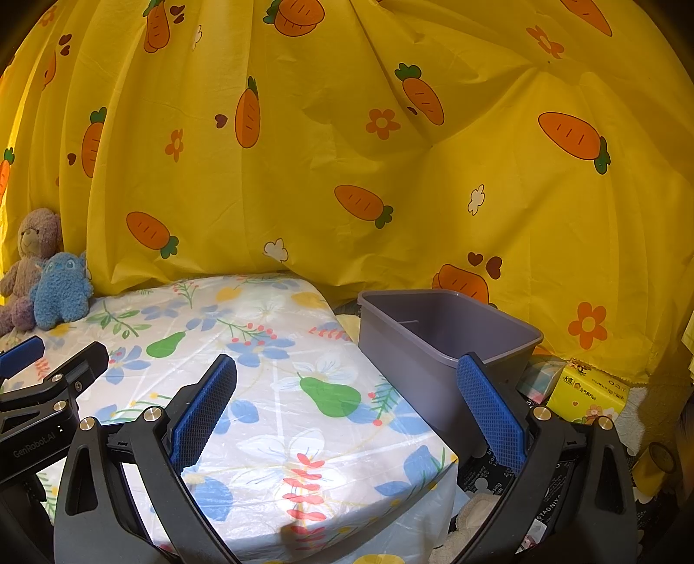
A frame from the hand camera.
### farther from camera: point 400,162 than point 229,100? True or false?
true

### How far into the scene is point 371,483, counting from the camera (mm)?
195 millimetres

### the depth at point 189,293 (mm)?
542 millimetres

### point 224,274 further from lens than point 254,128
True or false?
true

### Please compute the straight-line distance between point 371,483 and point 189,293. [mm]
540 millimetres

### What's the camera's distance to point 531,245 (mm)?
431 millimetres

